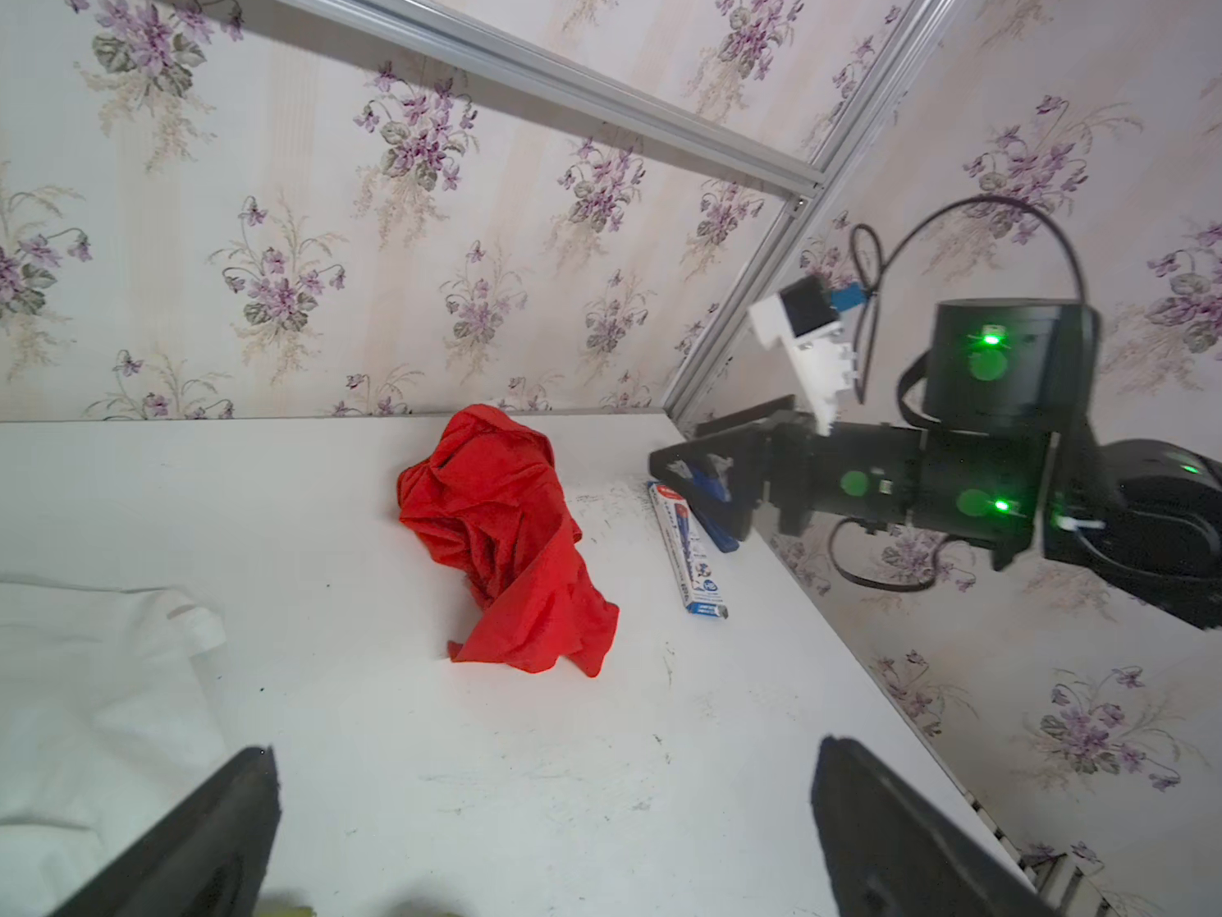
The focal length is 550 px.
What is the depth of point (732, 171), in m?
0.733
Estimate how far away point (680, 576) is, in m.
0.683
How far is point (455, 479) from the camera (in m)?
0.543
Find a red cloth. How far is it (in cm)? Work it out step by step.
Pixel: (507, 544)
Endpoints: (448, 424), (549, 669)
Size in the image = √((549 − 448)² + (669 − 424)²) = 265 px
Real size ≈ 24.6 cm
Distance from the camera = focal length × real size / size in the image = 550 × 24.6 / 265 = 51.1 cm
